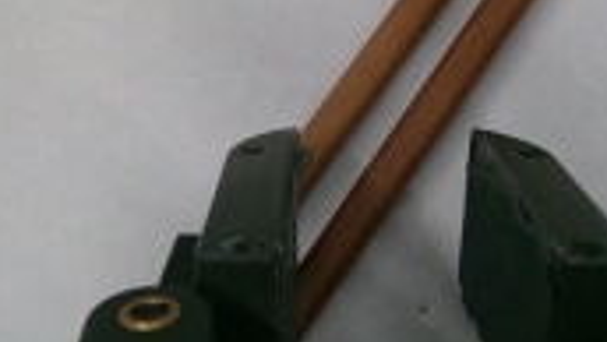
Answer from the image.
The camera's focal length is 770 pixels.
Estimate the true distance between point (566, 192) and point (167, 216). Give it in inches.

I'd say 2.5 in.

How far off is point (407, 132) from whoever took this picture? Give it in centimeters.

Looks like 12.1 cm.

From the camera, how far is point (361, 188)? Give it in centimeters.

Looks like 11.9 cm.

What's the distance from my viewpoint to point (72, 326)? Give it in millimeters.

About 115 mm.

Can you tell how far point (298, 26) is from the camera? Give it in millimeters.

Depth: 130 mm.

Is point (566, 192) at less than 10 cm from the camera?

Yes.

